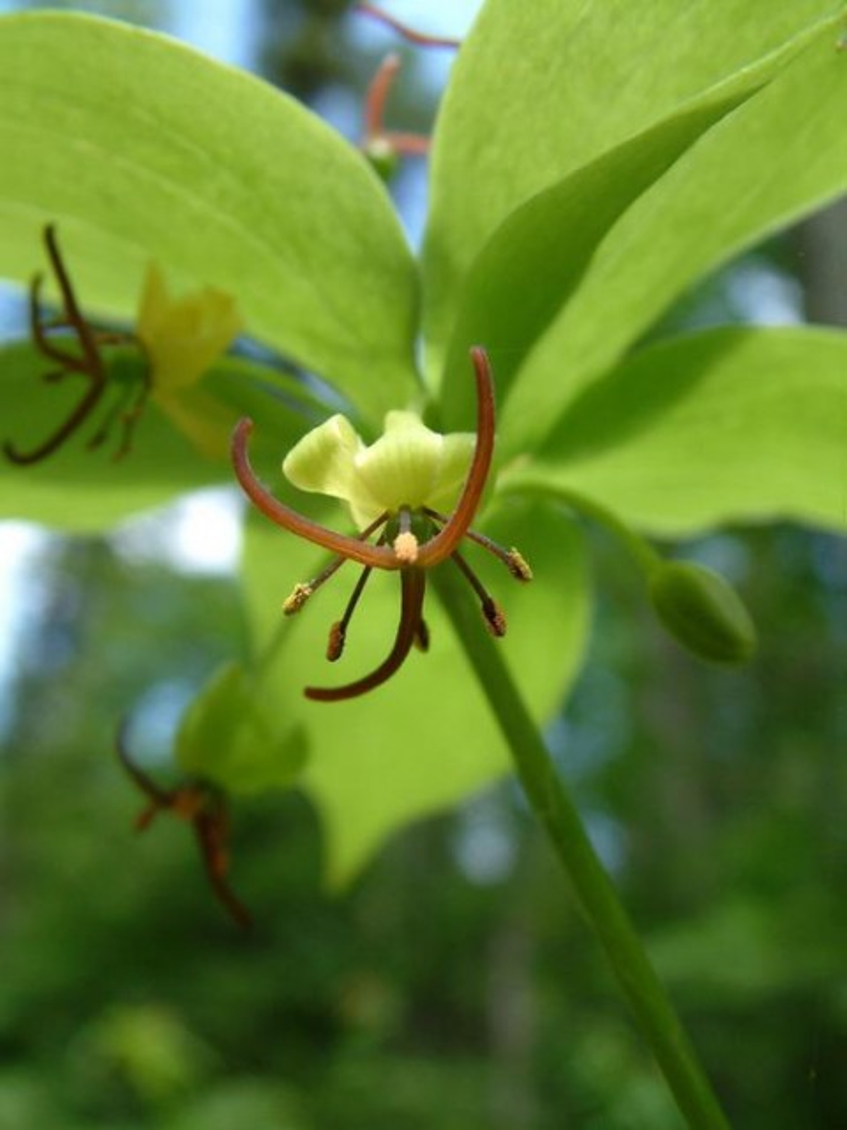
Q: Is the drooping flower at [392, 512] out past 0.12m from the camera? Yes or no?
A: no
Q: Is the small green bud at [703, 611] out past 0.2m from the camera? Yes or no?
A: no
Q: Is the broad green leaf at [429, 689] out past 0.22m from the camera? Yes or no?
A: no
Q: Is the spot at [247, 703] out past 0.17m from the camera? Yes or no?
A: no
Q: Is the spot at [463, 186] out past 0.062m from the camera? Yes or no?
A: yes
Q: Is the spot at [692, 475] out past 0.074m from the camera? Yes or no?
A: yes
